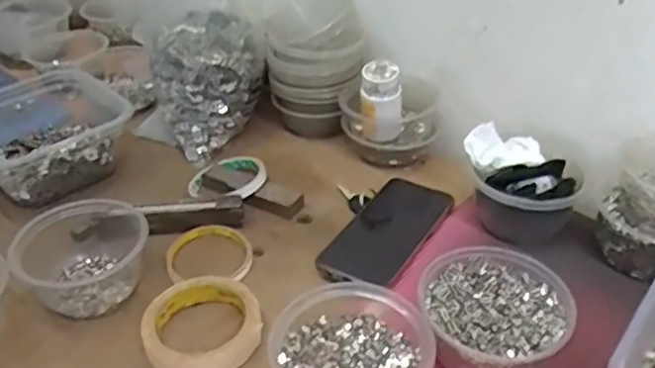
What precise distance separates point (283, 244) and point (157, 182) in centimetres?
19.9

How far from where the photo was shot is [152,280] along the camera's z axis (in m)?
0.597

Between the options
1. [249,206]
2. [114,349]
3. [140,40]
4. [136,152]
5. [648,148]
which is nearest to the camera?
[114,349]

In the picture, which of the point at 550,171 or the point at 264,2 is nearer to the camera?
the point at 550,171

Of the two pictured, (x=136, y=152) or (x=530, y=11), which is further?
(x=136, y=152)

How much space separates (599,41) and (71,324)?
549 mm

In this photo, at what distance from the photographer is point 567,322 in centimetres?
46.8

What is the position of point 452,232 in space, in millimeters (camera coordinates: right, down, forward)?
(125, 49, 645)

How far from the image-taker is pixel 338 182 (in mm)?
725

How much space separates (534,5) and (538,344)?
1.141 feet

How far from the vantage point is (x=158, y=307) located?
0.556 meters

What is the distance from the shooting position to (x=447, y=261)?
0.530m

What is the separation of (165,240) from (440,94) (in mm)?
344

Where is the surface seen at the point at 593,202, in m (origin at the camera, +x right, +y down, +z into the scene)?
(0.247, 0.017, 0.598)

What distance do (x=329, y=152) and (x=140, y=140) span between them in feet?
0.764

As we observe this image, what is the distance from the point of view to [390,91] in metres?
0.684

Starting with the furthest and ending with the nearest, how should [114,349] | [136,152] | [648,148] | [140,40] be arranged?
1. [140,40]
2. [136,152]
3. [648,148]
4. [114,349]

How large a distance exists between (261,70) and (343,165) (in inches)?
6.14

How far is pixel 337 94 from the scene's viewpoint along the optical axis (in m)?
0.766

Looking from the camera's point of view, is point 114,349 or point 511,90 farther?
point 511,90

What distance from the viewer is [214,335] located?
0.553m

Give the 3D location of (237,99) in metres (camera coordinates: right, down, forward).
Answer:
(-0.106, -0.100, 0.760)

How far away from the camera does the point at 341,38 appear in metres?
0.739
